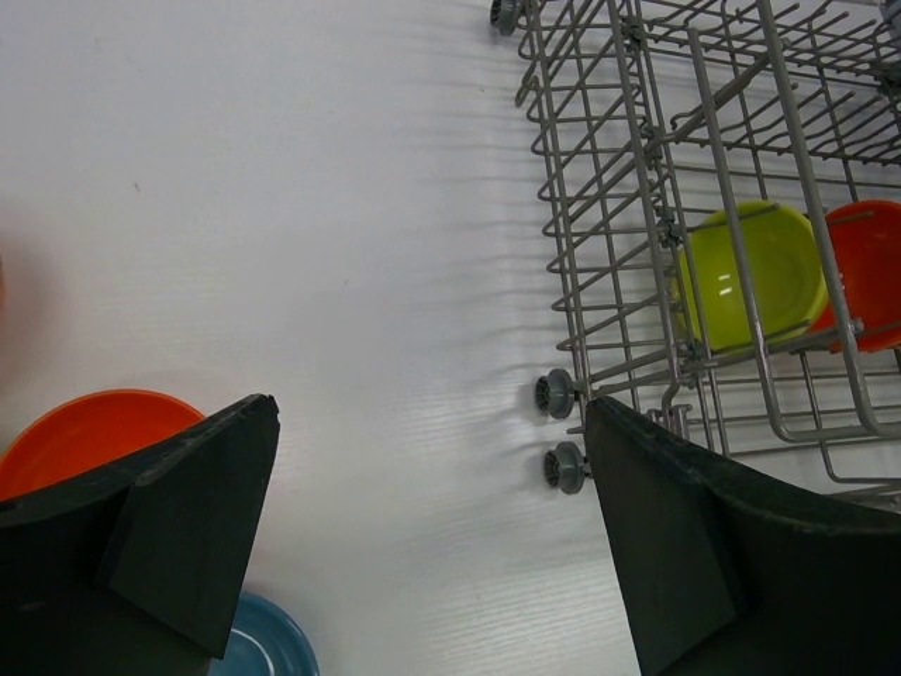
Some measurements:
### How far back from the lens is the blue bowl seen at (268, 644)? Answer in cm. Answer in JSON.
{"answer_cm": 30.6}

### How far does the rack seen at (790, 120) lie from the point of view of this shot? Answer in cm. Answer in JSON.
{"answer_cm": 20.8}

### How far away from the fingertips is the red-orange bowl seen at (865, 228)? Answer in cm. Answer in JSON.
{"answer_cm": 40.6}

